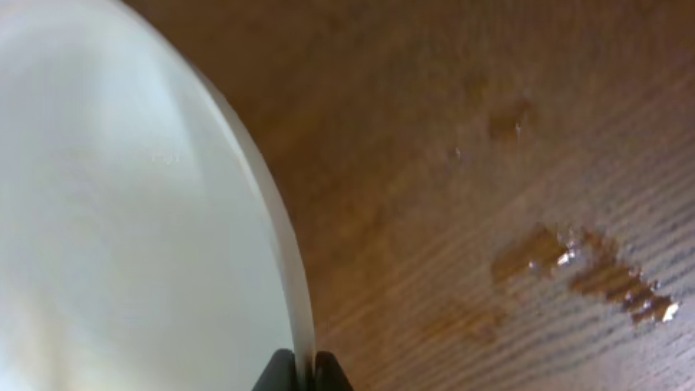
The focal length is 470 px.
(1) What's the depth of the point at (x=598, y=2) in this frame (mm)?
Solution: 168
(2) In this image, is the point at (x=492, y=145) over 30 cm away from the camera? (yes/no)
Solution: no
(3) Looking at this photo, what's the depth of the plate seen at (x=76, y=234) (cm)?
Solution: 12.7
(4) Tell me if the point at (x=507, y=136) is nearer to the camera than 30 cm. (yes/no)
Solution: yes
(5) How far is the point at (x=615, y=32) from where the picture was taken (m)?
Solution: 0.167
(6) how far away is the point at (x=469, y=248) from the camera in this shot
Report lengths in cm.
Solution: 17.6
